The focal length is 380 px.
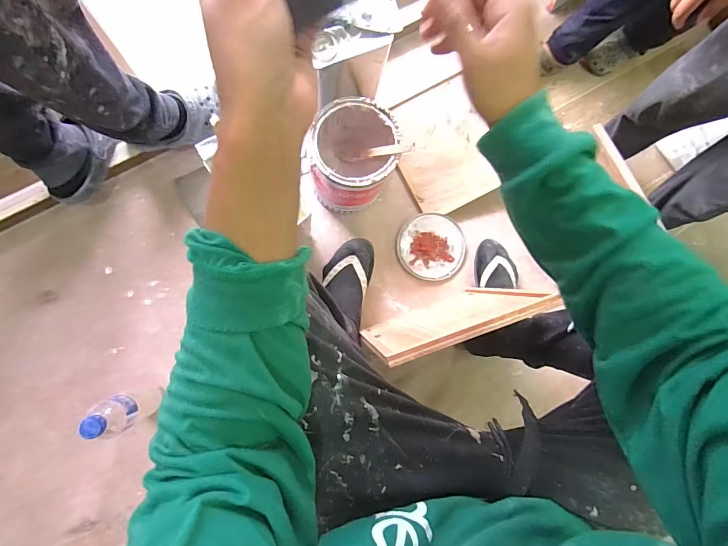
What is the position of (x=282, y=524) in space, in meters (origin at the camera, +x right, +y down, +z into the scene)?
(-0.056, 0.172, 0.261)

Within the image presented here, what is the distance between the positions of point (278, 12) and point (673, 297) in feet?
1.117

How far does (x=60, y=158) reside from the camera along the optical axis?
25.94 inches

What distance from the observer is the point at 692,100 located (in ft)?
2.472

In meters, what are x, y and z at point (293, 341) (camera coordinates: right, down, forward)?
(-0.054, 0.053, 0.295)

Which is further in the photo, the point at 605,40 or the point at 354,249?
the point at 605,40

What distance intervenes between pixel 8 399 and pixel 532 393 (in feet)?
3.458

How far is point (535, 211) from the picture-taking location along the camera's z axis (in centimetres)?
34.1

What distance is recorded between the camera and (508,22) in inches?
11.29

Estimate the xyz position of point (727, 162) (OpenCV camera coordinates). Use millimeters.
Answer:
(779, -237, 817)

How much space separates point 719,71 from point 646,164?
0.725 m

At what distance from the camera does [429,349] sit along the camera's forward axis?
0.528 metres

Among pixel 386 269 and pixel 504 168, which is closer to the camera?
pixel 504 168

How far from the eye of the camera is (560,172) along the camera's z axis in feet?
1.019

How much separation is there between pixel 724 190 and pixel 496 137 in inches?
33.86

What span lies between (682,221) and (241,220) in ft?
3.828

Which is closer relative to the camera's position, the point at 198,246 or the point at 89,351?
the point at 198,246

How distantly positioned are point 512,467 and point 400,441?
0.136 m

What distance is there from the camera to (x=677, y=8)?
2.044 ft

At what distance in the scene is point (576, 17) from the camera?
110.6cm

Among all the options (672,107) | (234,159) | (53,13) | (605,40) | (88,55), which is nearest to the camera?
(234,159)

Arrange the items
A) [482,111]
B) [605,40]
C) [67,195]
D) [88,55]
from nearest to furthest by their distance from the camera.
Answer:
[482,111] < [88,55] < [67,195] < [605,40]

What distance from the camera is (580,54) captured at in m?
1.215
